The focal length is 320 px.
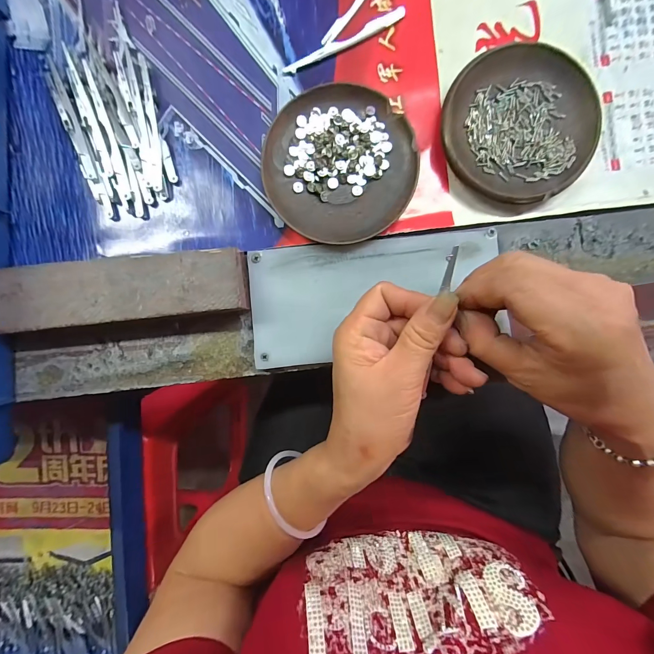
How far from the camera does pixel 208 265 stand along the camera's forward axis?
227 millimetres

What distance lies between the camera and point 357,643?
0.189 metres

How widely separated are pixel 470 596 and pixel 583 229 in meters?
0.284

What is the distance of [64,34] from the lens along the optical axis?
253mm

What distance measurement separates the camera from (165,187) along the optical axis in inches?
10.01

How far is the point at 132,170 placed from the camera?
0.250m

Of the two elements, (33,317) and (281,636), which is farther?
(33,317)

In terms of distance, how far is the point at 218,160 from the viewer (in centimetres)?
25.6

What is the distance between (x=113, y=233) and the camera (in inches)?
10.14

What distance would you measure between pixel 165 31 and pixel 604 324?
36.1cm

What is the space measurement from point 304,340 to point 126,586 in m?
0.392

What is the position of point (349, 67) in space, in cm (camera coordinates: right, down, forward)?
(1.8, -20.6, 25.3)

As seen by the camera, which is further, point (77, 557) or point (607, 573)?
point (77, 557)

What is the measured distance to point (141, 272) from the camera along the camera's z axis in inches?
9.01

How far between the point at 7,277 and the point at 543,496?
1.709ft

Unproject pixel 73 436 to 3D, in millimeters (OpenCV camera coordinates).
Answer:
(-351, 151, 434)

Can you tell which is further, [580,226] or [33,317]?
[580,226]

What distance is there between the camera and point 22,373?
26.1 cm

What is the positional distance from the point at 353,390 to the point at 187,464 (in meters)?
0.933

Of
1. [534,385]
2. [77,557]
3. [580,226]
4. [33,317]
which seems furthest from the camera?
[77,557]

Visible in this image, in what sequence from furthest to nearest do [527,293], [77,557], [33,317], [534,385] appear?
[77,557], [33,317], [534,385], [527,293]

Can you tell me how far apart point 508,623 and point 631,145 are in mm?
357

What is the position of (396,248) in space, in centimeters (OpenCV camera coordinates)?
(5.5, -6.2, 25.2)
